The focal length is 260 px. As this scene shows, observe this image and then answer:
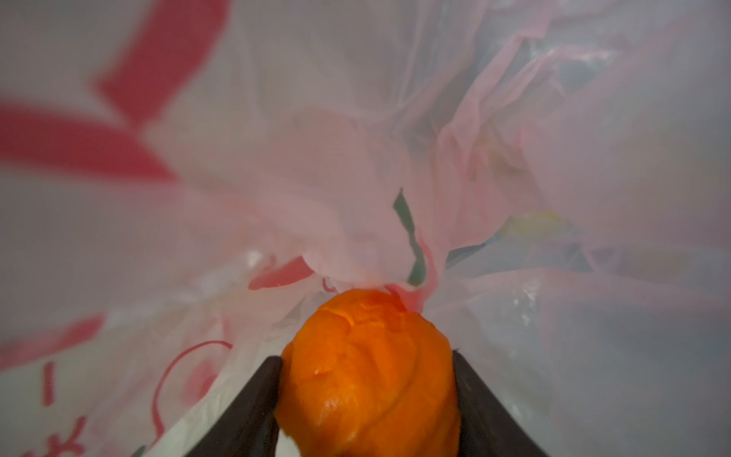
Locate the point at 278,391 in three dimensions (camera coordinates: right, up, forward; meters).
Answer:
(-0.025, -0.048, 0.077)

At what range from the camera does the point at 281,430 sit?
0.07 metres

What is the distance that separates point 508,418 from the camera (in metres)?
0.06

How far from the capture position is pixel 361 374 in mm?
69

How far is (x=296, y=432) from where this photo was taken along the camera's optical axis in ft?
0.23

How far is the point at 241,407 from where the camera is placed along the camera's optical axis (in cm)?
6.8

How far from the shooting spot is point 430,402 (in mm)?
70

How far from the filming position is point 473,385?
0.07 metres

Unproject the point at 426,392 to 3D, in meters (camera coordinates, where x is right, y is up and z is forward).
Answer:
(0.018, -0.044, 0.071)

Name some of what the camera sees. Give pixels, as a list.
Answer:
- orange fruit (367, 387)

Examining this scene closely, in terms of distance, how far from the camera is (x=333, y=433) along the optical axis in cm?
6.4
